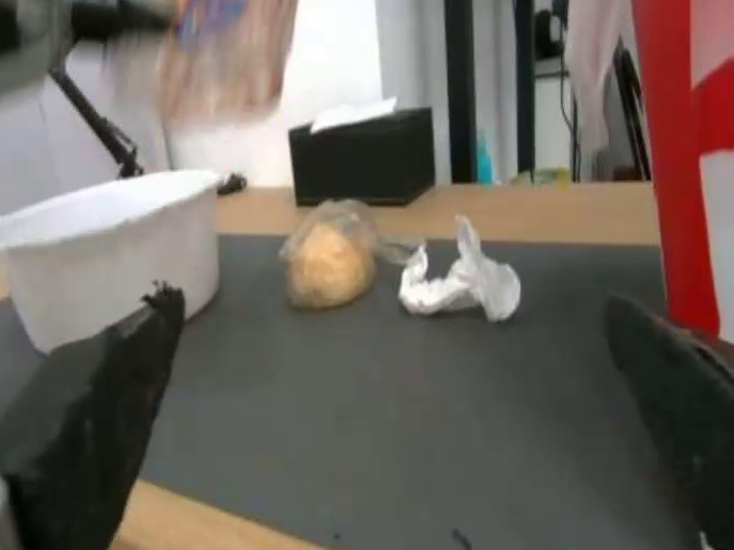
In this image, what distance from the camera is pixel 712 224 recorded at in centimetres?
19.1

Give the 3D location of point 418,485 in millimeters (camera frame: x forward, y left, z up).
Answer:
(294, -30, -91)

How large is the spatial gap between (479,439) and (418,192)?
22.44 inches

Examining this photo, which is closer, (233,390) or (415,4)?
(233,390)

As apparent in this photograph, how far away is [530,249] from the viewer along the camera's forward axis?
1.870 ft

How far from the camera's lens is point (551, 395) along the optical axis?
1.141 feet

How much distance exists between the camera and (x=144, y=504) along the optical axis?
30.5 cm

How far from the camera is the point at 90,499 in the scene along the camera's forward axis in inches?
3.33

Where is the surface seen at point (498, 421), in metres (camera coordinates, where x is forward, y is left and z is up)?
(0.332, -0.084, -0.071)

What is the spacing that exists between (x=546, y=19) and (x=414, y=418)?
1893 millimetres

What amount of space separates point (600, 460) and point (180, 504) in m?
0.246

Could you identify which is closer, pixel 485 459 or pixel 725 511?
pixel 725 511

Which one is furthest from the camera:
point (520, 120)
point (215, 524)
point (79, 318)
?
point (520, 120)

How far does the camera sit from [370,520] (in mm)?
277

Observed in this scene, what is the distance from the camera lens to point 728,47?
0.178 meters

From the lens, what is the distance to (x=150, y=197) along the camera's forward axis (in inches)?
25.64

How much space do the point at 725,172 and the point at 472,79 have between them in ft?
2.923

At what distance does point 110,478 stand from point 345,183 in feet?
2.604

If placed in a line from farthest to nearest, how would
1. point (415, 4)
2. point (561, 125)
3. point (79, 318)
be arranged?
point (561, 125) > point (415, 4) > point (79, 318)

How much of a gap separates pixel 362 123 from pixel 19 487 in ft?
2.601

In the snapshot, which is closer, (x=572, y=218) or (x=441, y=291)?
(x=441, y=291)

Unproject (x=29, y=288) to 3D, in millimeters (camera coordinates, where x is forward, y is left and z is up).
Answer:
(462, 307, -10)

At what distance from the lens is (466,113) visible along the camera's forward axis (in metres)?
1.046
